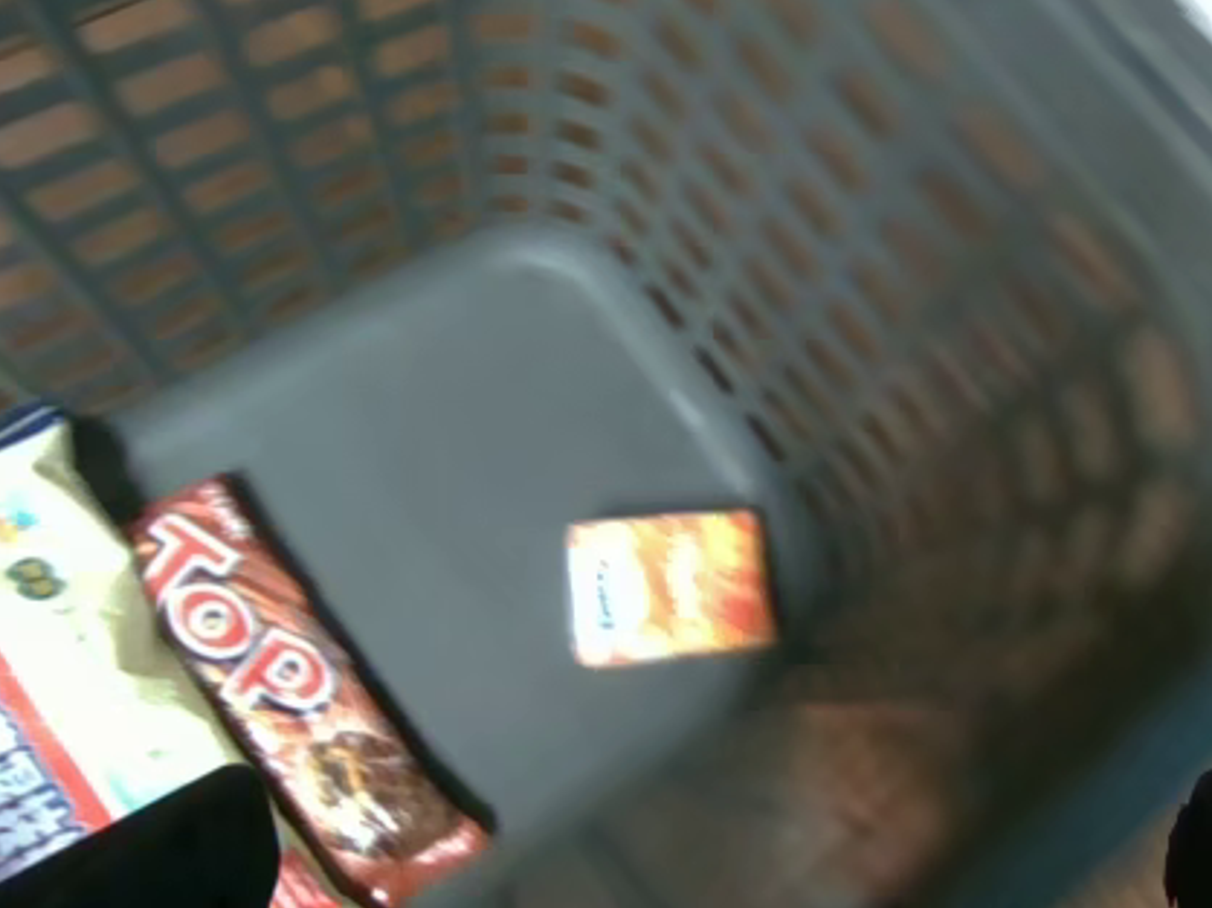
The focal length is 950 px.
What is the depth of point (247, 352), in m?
0.375
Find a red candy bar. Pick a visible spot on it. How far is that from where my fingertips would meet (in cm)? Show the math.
Where the fingertips would meet: pixel (710, 825), depth ≈ 9.5 cm
Red candy bar: pixel (387, 828), depth ≈ 33.1 cm
Forward = object depth - fingertip depth = 33.1 - 9.5 = 23.6 cm
Right of the fingertips ≈ -11.7 cm
Down from the fingertips ≈ 8.5 cm
Straight-line distance = sqrt(forward^2 + right^2 + down^2) = sqrt(23.6^2 + (-11.7)^2 + 8.5^2) = 27.7 cm
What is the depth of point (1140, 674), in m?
0.158
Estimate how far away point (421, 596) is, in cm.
37.0
